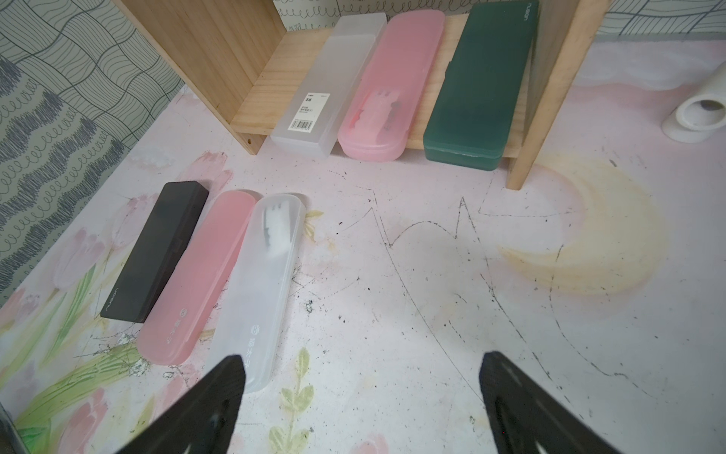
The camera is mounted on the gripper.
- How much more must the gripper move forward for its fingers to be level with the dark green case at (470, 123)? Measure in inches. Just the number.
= 7.1
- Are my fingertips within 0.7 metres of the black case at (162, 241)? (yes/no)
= yes
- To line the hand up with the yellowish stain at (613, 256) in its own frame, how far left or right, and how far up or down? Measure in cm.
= right by 23.5, down by 4.4
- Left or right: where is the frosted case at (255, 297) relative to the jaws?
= left
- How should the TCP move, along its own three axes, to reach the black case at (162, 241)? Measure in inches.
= left by 11.0, down by 3.8, forward by 9.6
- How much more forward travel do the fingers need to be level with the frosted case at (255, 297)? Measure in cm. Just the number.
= 16.6
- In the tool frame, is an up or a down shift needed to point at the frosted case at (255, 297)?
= down
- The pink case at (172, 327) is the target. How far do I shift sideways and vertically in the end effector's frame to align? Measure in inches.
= left by 8.8, down by 5.9
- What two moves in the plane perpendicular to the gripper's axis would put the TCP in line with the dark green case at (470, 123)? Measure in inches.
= right by 3.9, up by 2.3
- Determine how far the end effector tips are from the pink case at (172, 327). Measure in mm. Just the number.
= 310
